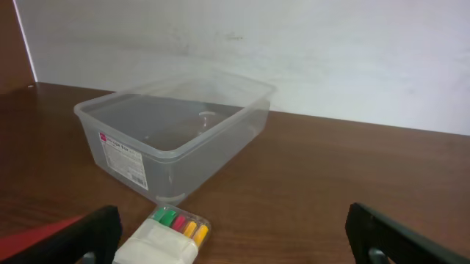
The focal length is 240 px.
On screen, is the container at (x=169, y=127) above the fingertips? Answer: yes
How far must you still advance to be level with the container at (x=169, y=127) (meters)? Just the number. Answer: 0.377
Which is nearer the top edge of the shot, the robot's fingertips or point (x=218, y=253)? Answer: the robot's fingertips
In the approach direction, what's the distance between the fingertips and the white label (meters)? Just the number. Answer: 0.179
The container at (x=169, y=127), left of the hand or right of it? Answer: left
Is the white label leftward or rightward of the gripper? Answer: left
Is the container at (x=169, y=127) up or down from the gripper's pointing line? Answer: down
